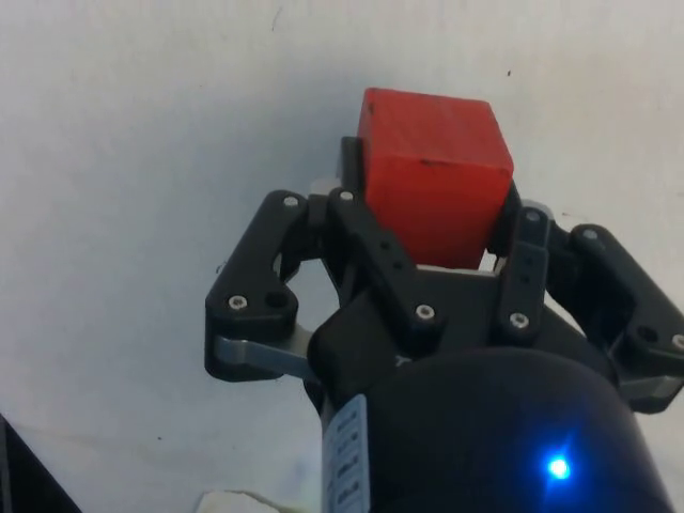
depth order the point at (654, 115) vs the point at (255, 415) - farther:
the point at (255, 415)
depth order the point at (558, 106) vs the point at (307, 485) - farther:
the point at (307, 485)
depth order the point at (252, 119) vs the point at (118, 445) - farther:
the point at (118, 445)
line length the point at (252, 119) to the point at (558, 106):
6.7 in
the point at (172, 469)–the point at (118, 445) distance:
2.2 in
